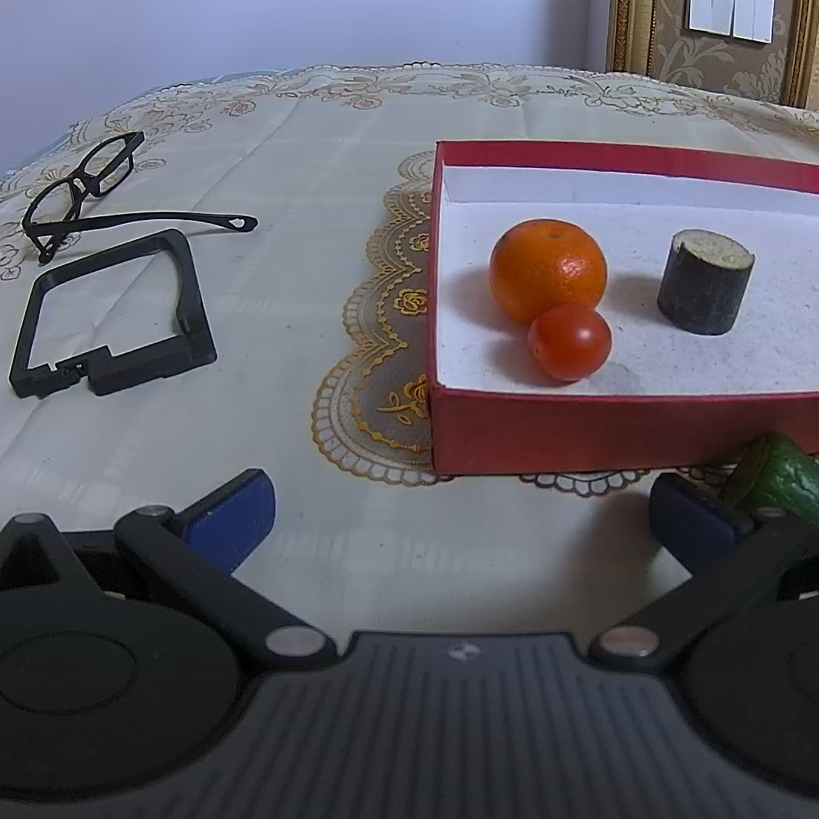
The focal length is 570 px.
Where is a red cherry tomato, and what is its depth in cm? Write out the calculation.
Position in the image: (570, 338)
Opposite edges: (534, 359), (606, 323)
Size in the image = sqrt((606 - 534)**2 + (359 - 323)**2) = 80 px
Actual size ~ 2.6 cm
Depth = focal length * actual size / size in the image = 570 * 2.6 / 80 = 18.5 cm
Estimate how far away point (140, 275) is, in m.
0.24
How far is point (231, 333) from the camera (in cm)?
21.0
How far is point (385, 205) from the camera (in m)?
0.30
